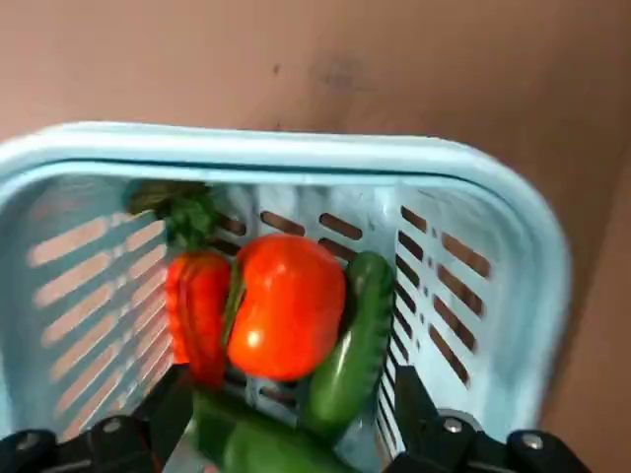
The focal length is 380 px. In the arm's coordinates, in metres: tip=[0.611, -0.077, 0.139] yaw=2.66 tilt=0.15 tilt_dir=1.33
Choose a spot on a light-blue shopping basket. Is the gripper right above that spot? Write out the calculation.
Light-blue shopping basket: pixel (295, 149)
Where the gripper would land: (297, 316)
Gap right in the picture: about 0.002 m
Gap up in the picture: about 0.089 m
Picture right, in the arm's axes = (cos(yaw), sin(yaw)) = (cos(2.66), sin(2.66)) = (-0.886, 0.463)
Picture up, in the arm's axes = (-sin(yaw), cos(yaw)) = (-0.463, -0.886)
Move = gap right * picture right + gap up * picture up = 0.002 * (-0.886, 0.463) + 0.089 * (-0.463, -0.886) = (-0.043, -0.078) m
Goal = tip + move = (0.611, -0.077) + (-0.043, -0.078) = (0.568, -0.155) m
Distance to move = sqrt((-0.043)^2 + (-0.078)^2) = 0.089 m
Lined up (within 0.02 m)? 0.089 >= 0.02, so no
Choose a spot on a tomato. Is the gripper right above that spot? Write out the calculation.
Tomato: pixel (285, 305)
Where the gripper would land: (297, 316)
Gap right in the picture: about -0.007 m
Gap up in the picture: about 0.007 m
Picture right, in the arm's axes = (cos(yaw), sin(yaw)) = (cos(2.66), sin(2.66)) = (-0.886, 0.463)
Picture up, in the arm's axes = (-sin(yaw), cos(yaw)) = (-0.463, -0.886)
Move = gap right * picture right + gap up * picture up = -0.007 * (-0.886, 0.463) + 0.007 * (-0.463, -0.886) = (0.003, -0.009) m
Goal = tip + move = (0.611, -0.077) + (0.003, -0.009) = (0.614, -0.086) m
Distance to move = sqrt(0.003^2 + (-0.009)^2) = 0.009 m
Lined up (within 0.02 m)? 0.009 < 0.02, so yes
